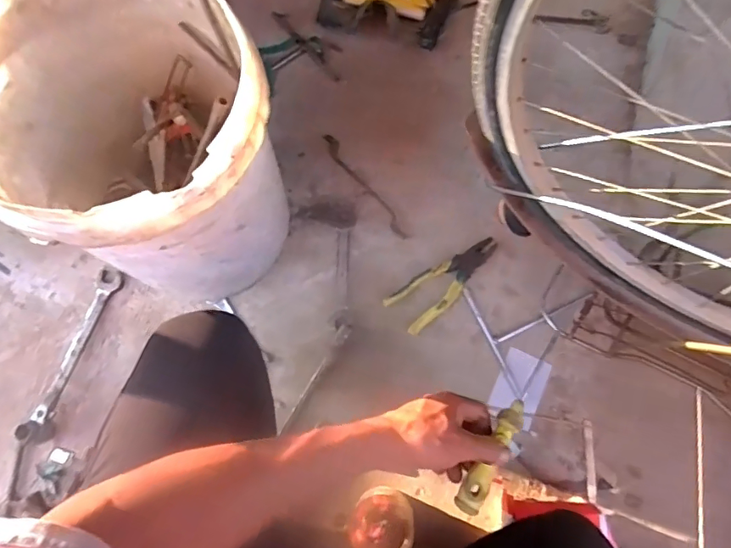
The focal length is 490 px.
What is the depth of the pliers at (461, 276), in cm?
74.6
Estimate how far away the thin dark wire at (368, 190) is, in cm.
80.6
